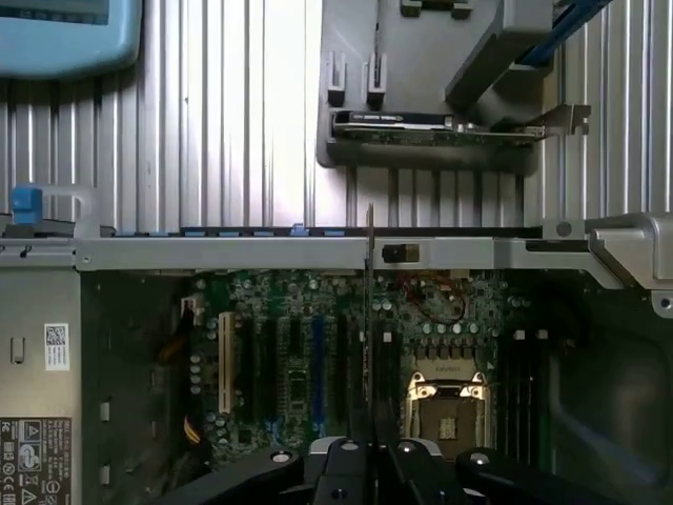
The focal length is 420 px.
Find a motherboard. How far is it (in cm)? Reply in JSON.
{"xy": [277, 339], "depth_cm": 37.0}
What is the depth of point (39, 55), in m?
0.348
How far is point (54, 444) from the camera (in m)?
0.222
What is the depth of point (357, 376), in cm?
37.3
